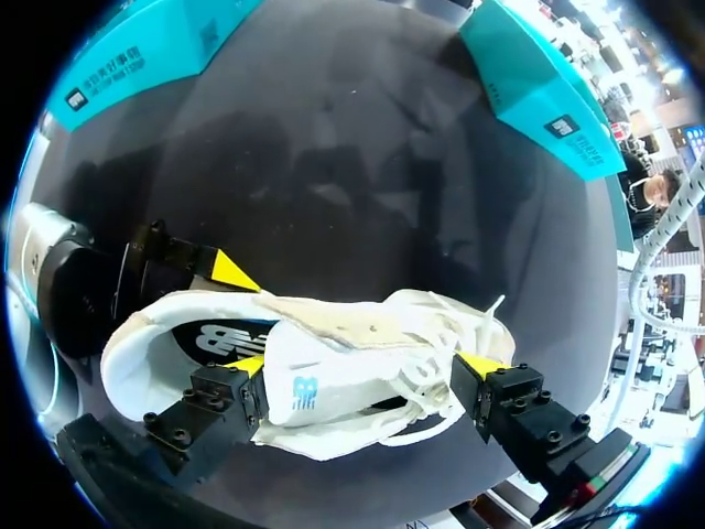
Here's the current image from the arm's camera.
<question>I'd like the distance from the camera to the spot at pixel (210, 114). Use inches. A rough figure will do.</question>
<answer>6 inches.</answer>
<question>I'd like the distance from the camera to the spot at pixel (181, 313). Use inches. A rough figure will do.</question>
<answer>3 inches.</answer>
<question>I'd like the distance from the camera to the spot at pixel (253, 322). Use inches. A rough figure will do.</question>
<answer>5 inches.</answer>
